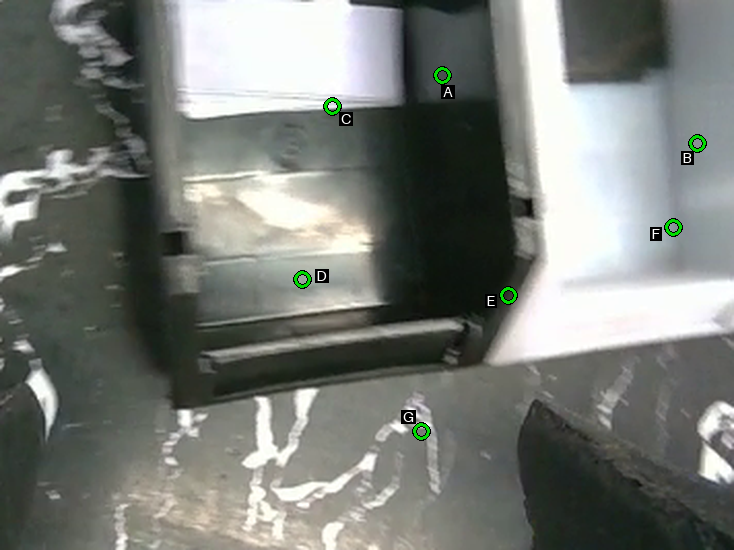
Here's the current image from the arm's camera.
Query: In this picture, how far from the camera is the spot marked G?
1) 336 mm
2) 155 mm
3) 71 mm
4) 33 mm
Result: 1
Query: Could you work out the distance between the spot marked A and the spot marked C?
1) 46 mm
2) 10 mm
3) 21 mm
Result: 1
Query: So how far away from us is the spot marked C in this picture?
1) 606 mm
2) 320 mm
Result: 2
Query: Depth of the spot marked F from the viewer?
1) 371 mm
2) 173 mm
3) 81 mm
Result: 1
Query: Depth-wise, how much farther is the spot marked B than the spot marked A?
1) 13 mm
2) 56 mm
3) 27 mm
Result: 2
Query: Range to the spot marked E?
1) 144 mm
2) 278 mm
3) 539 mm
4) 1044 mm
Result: 2
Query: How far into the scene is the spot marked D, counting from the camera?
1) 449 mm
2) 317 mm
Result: 2
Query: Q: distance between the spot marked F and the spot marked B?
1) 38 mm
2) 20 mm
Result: 1
